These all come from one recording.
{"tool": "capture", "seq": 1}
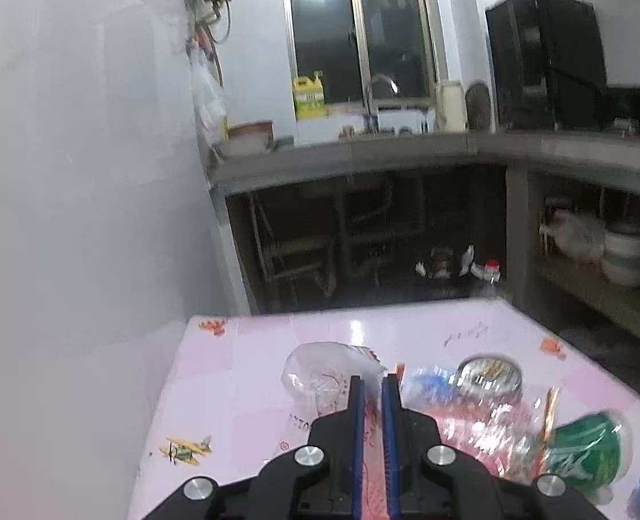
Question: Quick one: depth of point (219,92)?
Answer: Roughly 1.04 metres.

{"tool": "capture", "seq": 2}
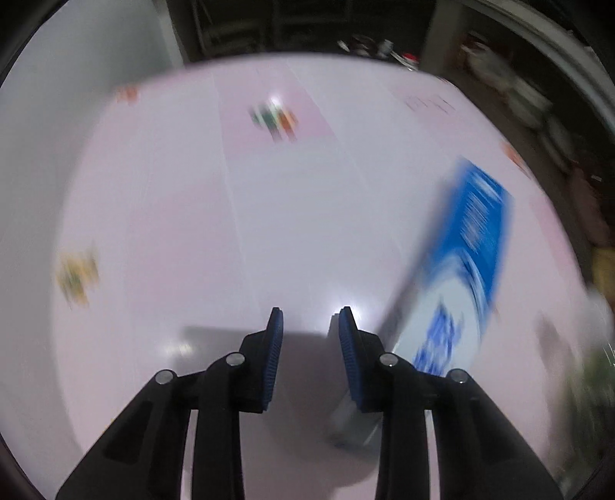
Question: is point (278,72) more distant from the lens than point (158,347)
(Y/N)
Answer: Y

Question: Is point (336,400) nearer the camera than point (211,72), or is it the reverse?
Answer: Closer: point (336,400)

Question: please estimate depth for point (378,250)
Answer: Around 0.15 metres.

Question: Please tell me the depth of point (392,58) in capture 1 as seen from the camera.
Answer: Estimated at 1.70 metres.

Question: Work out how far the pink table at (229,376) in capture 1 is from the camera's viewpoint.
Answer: Depth: 0.48 metres.

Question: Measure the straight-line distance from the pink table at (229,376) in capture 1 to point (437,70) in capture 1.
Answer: I get 1.85 metres.

